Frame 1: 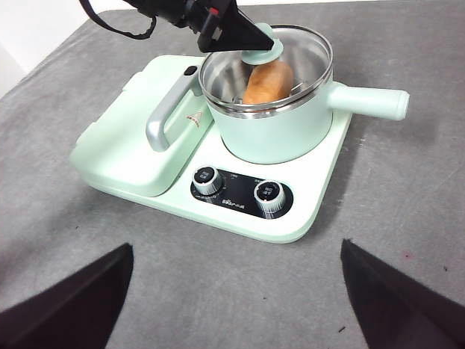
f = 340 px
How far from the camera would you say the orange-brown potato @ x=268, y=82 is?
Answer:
39 centimeters
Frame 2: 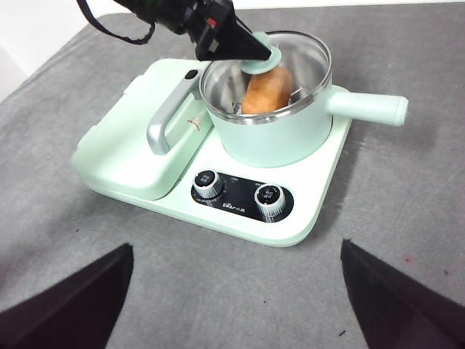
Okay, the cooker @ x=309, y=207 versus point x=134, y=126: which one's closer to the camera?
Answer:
the cooker @ x=309, y=207
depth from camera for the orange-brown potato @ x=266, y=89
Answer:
39 centimeters
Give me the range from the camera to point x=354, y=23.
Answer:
66 centimeters
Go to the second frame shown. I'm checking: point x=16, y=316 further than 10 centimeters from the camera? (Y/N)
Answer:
N
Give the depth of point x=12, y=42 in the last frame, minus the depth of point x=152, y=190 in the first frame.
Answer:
91 centimeters
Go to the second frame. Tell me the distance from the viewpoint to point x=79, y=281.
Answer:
9 centimeters
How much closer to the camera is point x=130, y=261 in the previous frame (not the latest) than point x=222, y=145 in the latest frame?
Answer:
35 centimeters
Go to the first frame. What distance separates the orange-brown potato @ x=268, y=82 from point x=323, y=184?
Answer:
13 centimeters
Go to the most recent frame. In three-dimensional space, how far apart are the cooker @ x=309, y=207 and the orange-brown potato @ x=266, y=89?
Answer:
14 centimeters
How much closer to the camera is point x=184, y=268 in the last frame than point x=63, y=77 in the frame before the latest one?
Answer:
39 centimeters
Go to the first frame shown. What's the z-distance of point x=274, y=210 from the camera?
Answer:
37 centimeters
